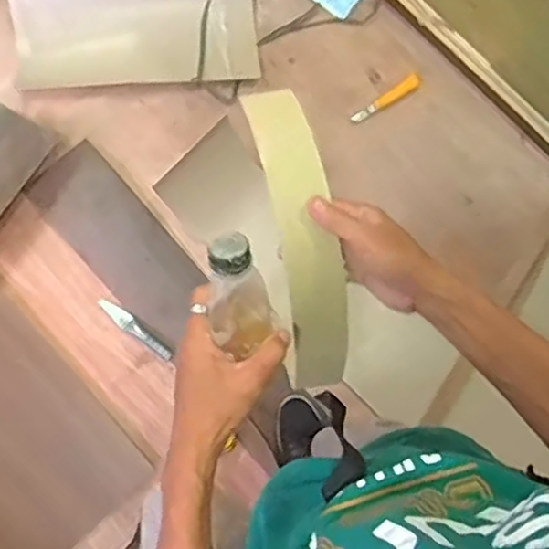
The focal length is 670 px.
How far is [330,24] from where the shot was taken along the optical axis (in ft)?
5.356

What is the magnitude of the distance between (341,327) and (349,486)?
0.176 m

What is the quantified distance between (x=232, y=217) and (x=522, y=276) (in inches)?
28.35

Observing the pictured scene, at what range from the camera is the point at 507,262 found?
5.267ft

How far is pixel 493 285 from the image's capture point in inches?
63.88

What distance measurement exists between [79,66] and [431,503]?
1434mm

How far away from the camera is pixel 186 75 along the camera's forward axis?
63.19 inches

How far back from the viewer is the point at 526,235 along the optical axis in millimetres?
1602

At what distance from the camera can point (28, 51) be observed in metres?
1.592

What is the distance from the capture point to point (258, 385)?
51.2cm

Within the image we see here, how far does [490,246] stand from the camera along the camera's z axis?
5.293 ft

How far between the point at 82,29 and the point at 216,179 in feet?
1.811

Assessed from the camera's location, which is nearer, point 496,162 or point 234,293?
point 234,293

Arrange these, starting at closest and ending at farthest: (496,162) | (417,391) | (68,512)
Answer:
(68,512), (496,162), (417,391)

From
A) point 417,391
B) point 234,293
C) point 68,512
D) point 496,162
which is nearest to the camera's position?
point 234,293

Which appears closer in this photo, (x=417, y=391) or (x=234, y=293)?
(x=234, y=293)

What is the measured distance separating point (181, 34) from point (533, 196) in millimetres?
920

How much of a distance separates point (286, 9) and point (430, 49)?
0.371 metres

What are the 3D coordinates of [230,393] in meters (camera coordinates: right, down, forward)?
(-0.033, 0.089, 0.506)

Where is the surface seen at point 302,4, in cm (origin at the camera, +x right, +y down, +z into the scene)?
(7.1, -67.5, 165.3)

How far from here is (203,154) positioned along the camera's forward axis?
1.350 m

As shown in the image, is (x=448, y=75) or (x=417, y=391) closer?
(x=448, y=75)

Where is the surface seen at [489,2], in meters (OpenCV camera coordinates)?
(0.658, -0.835, 2.049)
